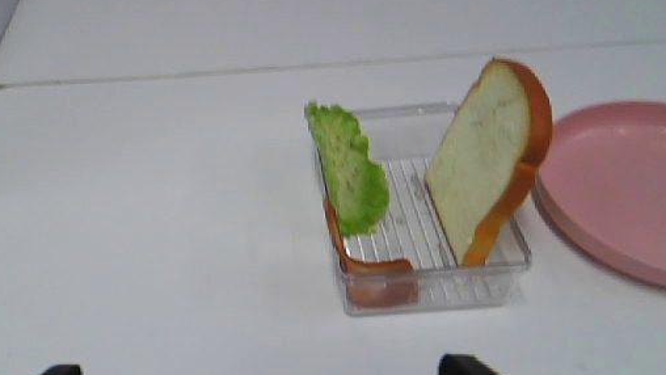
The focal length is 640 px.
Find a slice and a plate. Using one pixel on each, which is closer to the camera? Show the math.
Slice: pixel (489, 155), depth ≈ 47.1 cm
Plate: pixel (606, 185), depth ≈ 55.6 cm
Depths: 47.1 < 55.6
Closer to the camera: slice
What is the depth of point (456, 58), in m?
0.71
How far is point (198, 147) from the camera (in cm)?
62.6
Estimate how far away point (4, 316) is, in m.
0.49
